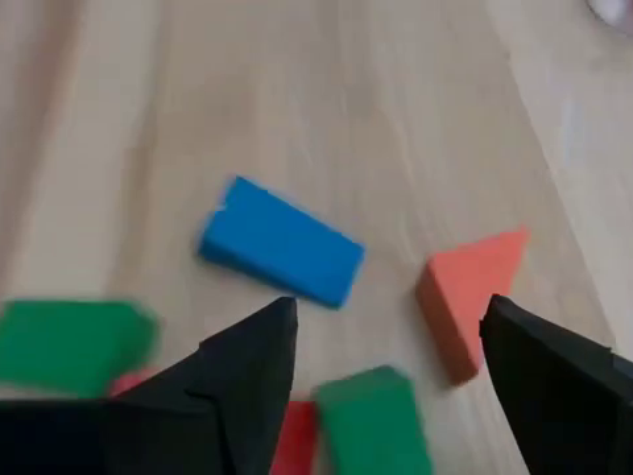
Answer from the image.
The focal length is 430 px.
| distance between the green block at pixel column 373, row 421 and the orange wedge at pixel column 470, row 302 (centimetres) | 5.0 |
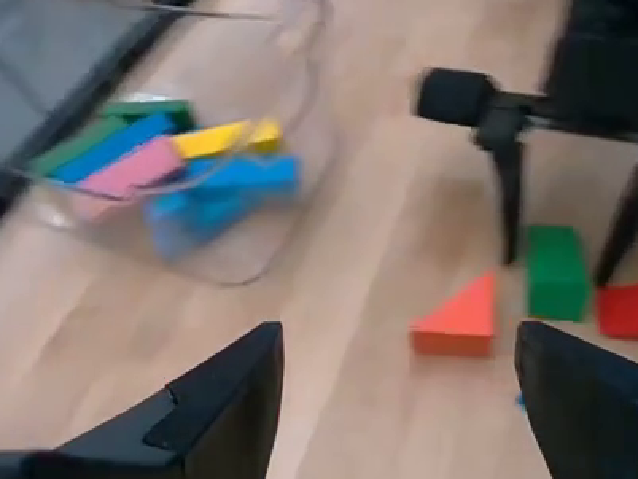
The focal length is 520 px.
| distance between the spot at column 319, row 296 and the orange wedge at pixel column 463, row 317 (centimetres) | 9.2 |
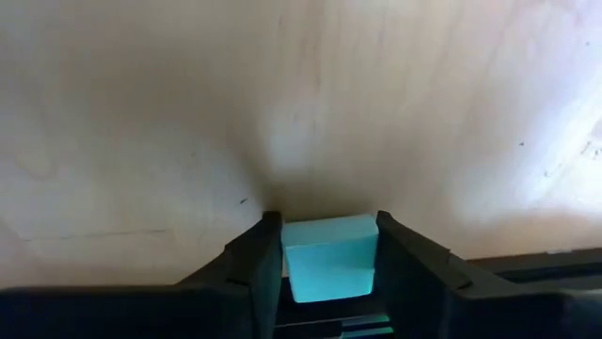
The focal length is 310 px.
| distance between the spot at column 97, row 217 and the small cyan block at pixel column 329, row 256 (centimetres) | 7.2 |
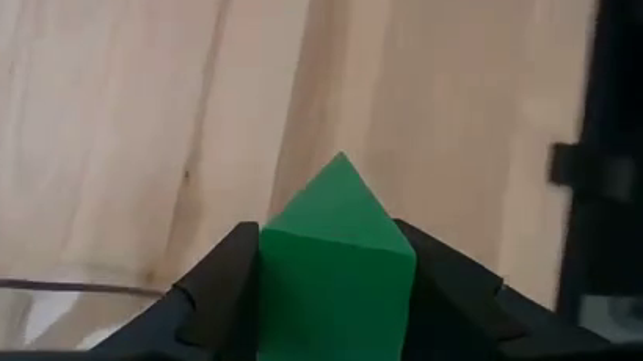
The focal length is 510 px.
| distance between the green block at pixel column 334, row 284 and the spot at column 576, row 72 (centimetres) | 30.5 |
